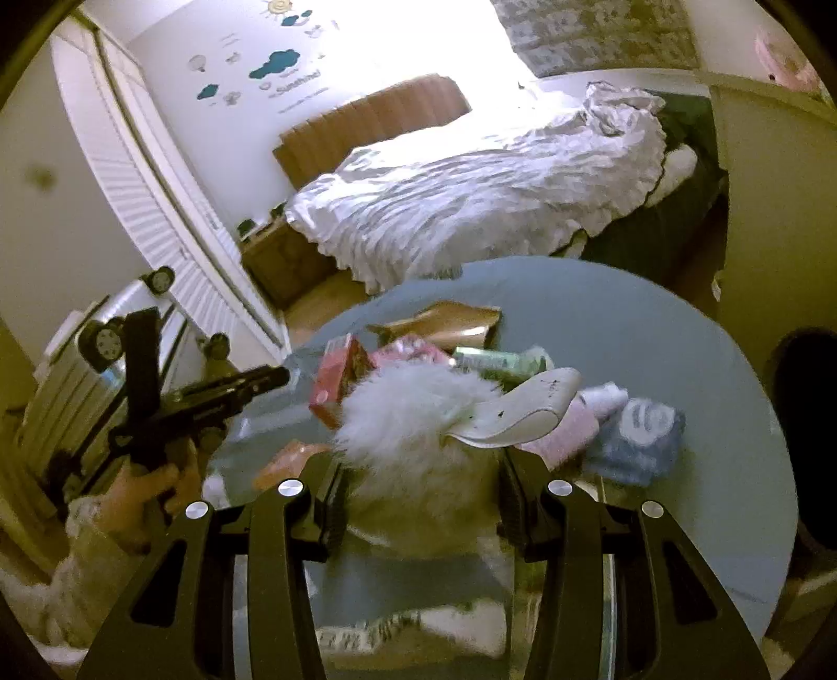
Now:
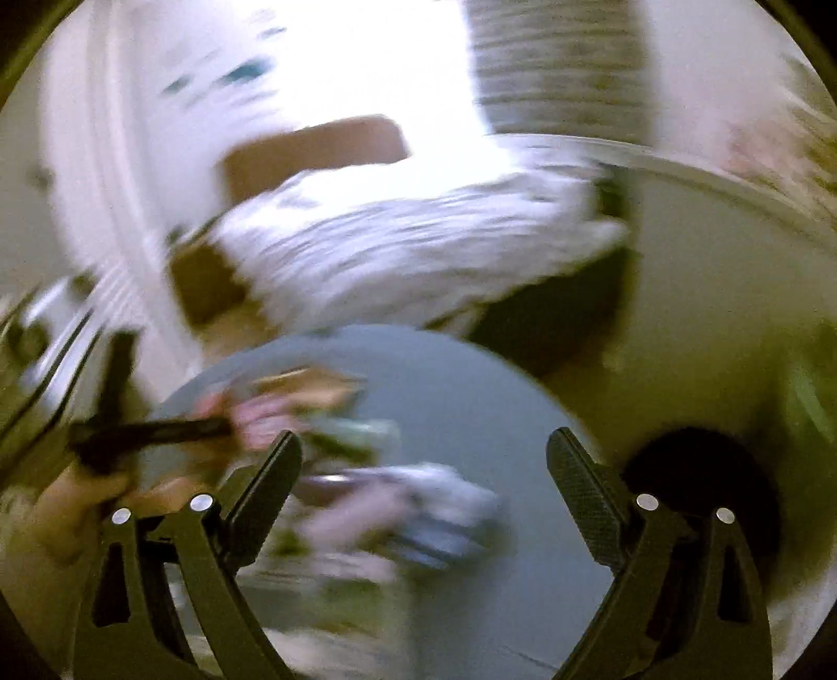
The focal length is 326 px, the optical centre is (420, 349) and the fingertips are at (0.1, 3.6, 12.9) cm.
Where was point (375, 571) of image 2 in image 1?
[592, 491]
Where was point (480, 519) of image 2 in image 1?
[668, 432]
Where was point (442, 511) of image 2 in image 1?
[631, 429]
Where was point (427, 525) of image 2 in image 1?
[620, 444]
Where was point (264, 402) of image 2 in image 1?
[399, 347]
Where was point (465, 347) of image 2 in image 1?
[602, 269]
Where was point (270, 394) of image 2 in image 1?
[404, 338]
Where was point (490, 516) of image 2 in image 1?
[677, 428]
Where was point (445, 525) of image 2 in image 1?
[638, 443]
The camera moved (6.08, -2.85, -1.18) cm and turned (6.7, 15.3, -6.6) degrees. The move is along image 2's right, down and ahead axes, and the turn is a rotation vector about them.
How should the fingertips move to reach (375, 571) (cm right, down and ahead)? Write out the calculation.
In image 1: (592, 491)
Lens distortion: too large to triangulate
Depth by eye ≈ 15.4 cm
Right of the camera ≈ -2.6 cm
Down from the camera ≈ 12.8 cm
Offset = (right, down, depth) − fingertips = (-2.6, 12.8, 15.4) − (0.1, 3.6, 12.9) = (-2.7, 9.2, 2.5) cm
If I closed now, would that point be between the fingertips? no
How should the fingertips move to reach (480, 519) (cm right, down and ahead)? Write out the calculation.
In image 1: (668, 432)
Lens distortion: too large to triangulate
Depth by eye ≈ 19.8 cm
Right of the camera ≈ 4.1 cm
Down from the camera ≈ 11.6 cm
Offset = (right, down, depth) − fingertips = (4.1, 11.6, 19.8) − (0.1, 3.6, 12.9) = (4.0, 8.0, 6.9) cm
If I closed now, would that point be between the fingertips? no
